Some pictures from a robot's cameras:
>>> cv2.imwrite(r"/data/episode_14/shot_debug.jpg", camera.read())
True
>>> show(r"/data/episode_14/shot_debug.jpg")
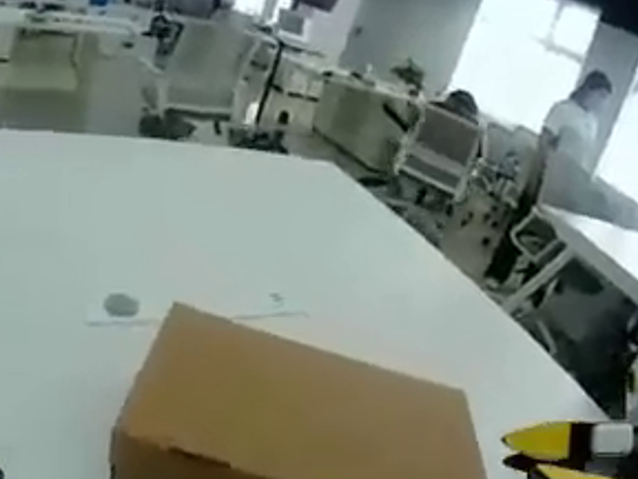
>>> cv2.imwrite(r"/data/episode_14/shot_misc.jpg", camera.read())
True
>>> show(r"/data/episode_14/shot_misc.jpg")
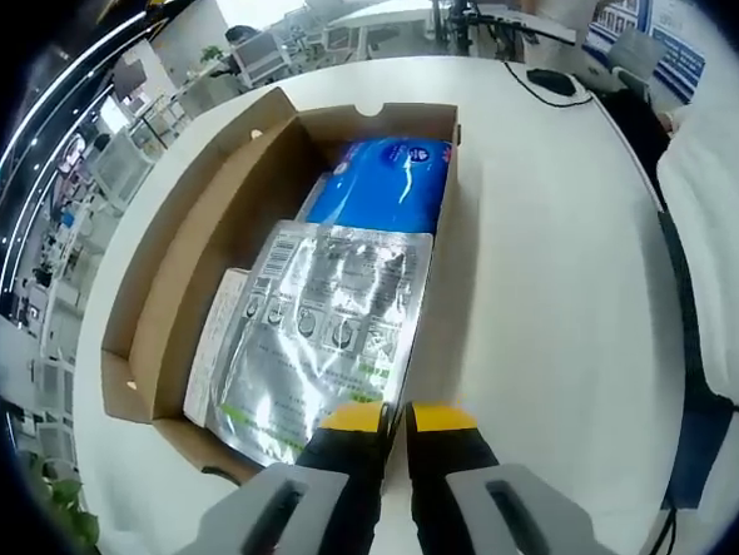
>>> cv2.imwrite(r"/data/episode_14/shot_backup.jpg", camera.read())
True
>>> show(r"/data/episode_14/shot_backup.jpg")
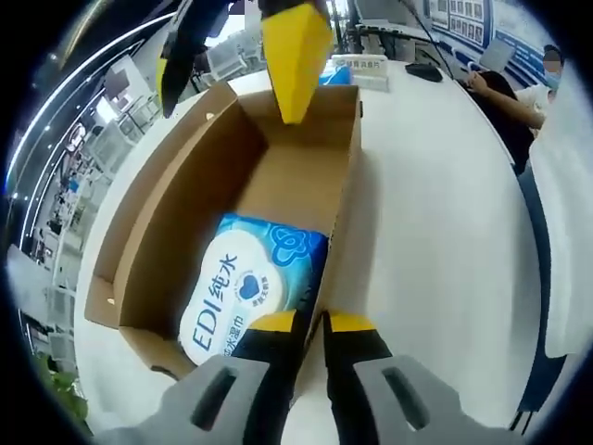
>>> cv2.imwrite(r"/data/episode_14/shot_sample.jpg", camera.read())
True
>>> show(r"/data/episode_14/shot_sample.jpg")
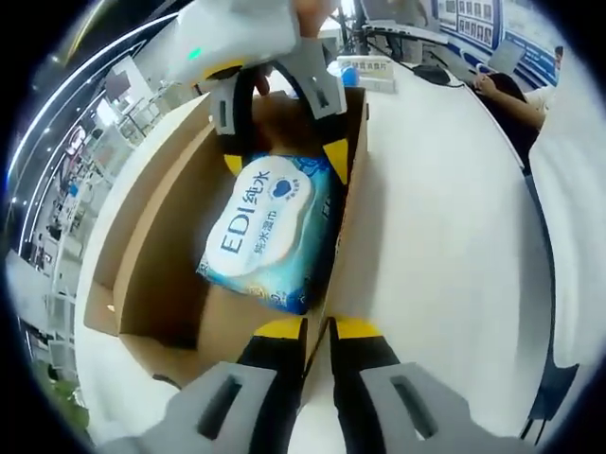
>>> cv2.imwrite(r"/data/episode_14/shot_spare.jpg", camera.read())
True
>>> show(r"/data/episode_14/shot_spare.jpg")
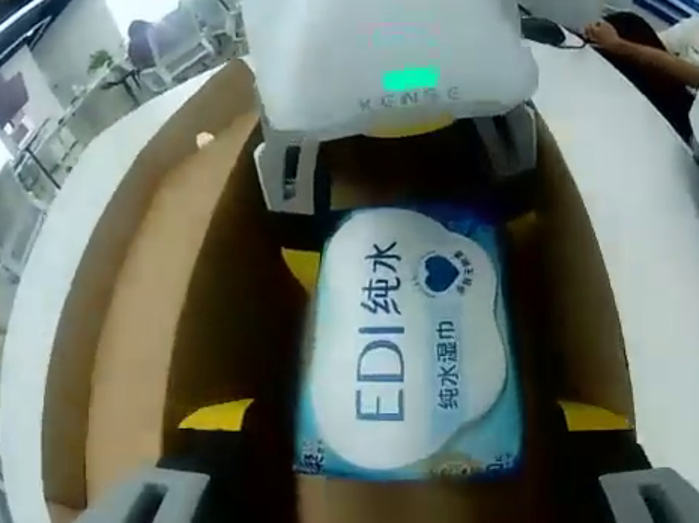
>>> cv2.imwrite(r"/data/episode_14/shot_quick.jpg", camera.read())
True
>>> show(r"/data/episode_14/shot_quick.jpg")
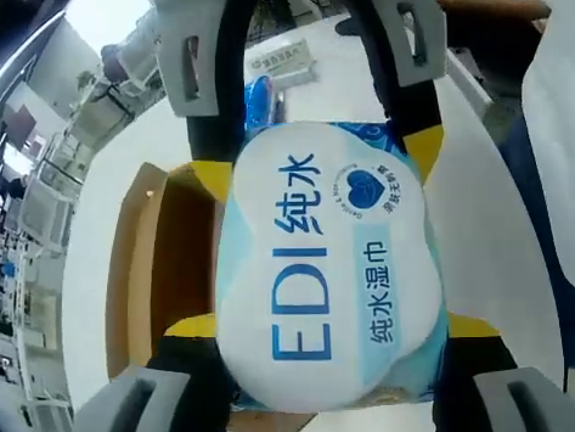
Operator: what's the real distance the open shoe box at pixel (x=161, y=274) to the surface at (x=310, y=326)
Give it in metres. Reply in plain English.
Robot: About 0.27 m.
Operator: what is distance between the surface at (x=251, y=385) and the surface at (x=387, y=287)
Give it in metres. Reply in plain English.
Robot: The distance is about 0.05 m.
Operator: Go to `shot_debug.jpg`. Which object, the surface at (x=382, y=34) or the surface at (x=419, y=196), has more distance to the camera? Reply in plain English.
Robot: the surface at (x=382, y=34)
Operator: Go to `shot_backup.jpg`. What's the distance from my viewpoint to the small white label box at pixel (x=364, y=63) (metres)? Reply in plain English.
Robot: It's about 0.29 m away.
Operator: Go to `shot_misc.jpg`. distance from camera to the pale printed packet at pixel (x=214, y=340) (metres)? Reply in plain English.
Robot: 0.16 m.
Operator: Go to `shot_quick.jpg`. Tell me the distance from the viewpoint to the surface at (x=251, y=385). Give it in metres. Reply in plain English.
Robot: The camera is 0.07 m from the surface at (x=251, y=385).
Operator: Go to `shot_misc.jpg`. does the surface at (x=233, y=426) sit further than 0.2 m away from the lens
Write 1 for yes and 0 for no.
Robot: 0
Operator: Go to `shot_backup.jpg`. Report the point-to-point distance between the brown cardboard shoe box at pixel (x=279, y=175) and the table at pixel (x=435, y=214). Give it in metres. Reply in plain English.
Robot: About 0.19 m, straight-line.
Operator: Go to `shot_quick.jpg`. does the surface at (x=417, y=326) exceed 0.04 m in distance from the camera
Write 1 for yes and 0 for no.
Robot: 1
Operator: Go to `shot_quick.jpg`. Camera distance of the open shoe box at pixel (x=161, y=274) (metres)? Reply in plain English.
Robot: About 0.29 m.
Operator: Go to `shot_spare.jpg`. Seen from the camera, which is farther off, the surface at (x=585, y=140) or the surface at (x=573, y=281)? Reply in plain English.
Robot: It would be the surface at (x=585, y=140).
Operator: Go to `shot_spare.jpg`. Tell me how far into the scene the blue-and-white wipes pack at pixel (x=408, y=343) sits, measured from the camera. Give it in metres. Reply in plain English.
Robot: Roughly 0.11 m.
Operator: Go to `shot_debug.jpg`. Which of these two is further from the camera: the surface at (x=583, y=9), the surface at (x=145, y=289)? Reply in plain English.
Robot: The surface at (x=583, y=9) is the farther one.
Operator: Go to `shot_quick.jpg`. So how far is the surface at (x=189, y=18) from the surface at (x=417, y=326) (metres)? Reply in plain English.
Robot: It's about 0.13 m.
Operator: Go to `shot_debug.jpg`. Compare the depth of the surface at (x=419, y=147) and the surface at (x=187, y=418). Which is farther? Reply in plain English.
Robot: Probably the surface at (x=419, y=147).
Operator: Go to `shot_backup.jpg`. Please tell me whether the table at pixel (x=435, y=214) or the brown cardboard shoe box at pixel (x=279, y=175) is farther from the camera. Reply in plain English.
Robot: It's the brown cardboard shoe box.
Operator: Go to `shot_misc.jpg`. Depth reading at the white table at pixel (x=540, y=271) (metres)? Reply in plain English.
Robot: Roughly 0.19 m from the viewpoint.
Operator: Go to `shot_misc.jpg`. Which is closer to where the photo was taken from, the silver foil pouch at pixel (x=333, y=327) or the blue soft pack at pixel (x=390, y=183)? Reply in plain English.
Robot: It looks like the silver foil pouch is nearer.
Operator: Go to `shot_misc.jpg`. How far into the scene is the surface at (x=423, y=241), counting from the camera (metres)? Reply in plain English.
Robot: 0.15 m or so.
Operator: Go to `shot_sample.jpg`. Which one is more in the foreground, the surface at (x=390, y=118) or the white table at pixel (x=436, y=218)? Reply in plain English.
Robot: Pretty sure it's the white table at pixel (x=436, y=218).
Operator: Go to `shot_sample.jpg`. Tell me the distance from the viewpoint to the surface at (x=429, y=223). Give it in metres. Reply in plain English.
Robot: Its depth is about 0.18 m.
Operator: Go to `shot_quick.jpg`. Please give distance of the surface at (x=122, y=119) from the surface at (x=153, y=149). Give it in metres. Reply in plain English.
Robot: 3.49 m
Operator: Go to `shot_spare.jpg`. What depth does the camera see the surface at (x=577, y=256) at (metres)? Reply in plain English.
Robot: The surface at (x=577, y=256) sits about 0.10 m away.
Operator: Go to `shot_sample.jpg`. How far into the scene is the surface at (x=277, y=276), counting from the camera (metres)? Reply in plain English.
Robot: Its depth is about 0.13 m.
